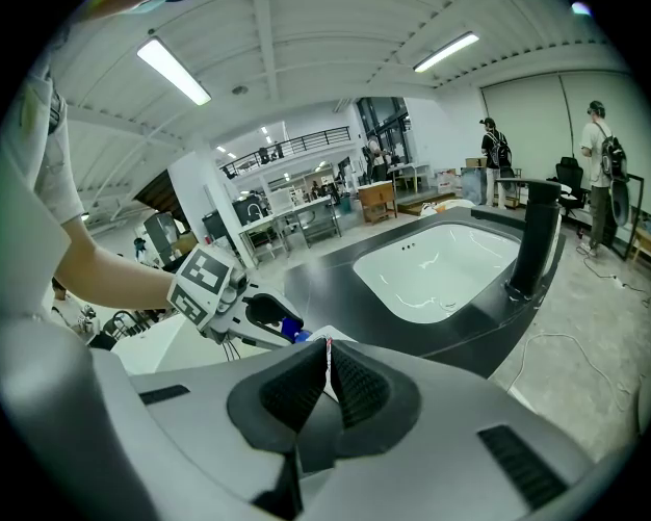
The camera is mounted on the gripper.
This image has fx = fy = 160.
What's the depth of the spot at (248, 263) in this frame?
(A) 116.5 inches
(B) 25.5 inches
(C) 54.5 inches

(A) 116.5 inches

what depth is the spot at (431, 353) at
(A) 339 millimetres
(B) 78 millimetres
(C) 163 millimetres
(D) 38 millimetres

(C) 163 millimetres

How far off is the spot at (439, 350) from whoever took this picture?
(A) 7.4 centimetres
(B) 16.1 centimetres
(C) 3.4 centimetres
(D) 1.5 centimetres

(B) 16.1 centimetres

